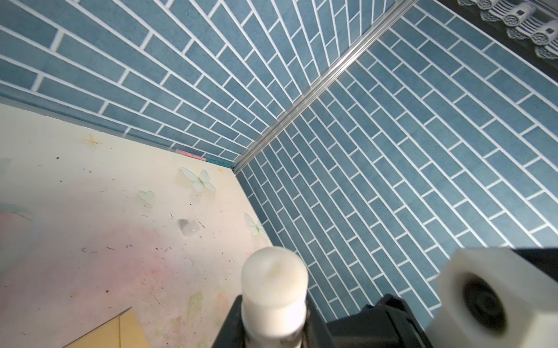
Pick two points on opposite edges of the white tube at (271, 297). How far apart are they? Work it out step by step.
Physical size ≈ 2.1 cm
Edge pixels: (242, 297), (305, 297)
Size in pixels = 305 − 242 = 63 px
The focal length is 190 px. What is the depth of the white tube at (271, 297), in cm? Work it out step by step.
Distance = focal length × physical size ÷ size in pixels = 190 × 2.1 ÷ 63 = 6.3 cm
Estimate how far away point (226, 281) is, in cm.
43.4
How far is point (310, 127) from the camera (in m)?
0.722
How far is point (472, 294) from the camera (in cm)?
8.9
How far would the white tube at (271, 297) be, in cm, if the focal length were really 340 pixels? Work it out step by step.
Distance = focal length × physical size ÷ size in pixels = 340 × 2.1 ÷ 63 = 11.3 cm
